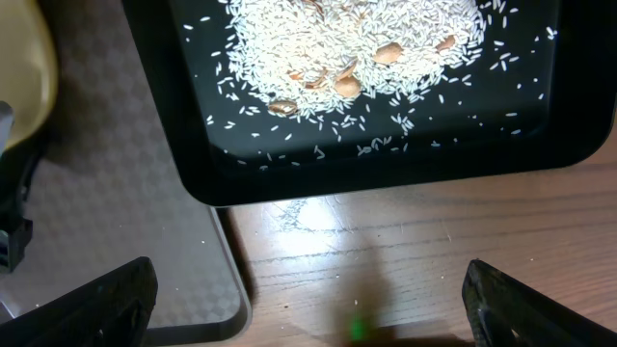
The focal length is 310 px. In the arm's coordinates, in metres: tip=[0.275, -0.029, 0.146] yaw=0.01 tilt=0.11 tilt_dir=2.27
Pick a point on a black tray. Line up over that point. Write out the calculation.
Black tray: at (564, 121)
Spot straight below the gripper: (321, 149)
Offset right in the image ≈ 0.162 m
Offset up in the image ≈ 0.027 m
Image right, in the arm's axes = (cos(yaw), sin(yaw)) = (cos(0.01), sin(0.01)) = (1.000, 0.010)
Image up, in the arm's axes = (-sin(yaw), cos(yaw)) = (-0.010, 1.000)
Move = offset right · image right + offset up · image up = 0.162 · (1.000, 0.010) + 0.027 · (-0.010, 1.000) = (0.162, 0.029) m
Target = tip + move = (0.275, -0.029) + (0.162, 0.029) = (0.437, 0.000) m
Length of the move = √(0.162² + 0.029²) = 0.165 m
Lined up before moving (within 0.02 m)? 0.165 ≥ 0.02, so no
